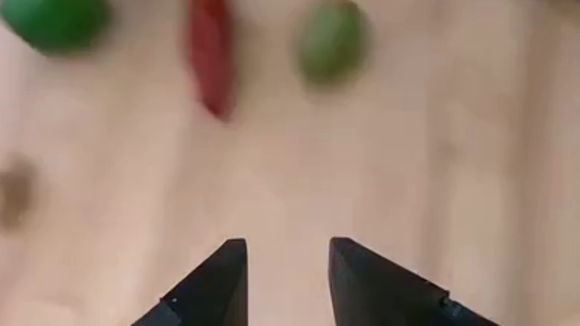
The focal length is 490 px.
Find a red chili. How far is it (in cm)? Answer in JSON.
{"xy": [210, 9], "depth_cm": 37.5}
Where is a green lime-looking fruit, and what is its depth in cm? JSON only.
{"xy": [53, 8], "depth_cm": 39.2}
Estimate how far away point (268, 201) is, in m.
0.350
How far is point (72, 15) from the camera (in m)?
0.404
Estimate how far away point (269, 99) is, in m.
0.375
